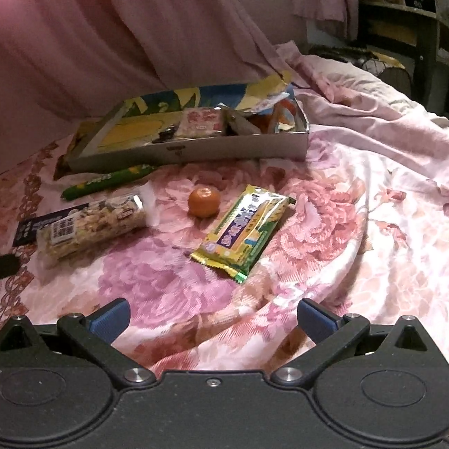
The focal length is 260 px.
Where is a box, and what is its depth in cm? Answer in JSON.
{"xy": [86, 156], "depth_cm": 33.2}
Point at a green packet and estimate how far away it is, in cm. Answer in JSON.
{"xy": [117, 178], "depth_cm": 32.1}
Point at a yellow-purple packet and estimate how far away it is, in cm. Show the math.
Location: (232, 247)
Edge pixels: (223, 216), (266, 243)
Span in the image = √((266 − 223)² + (243 − 216)²) = 51 px
Real span ≈ 5.1 cm
Depth = focal length × real span ÷ span in the image = 260 × 5.1 ÷ 51 = 26.0 cm
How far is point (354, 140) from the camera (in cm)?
33.1
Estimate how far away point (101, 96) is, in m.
0.525
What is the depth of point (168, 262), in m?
0.236
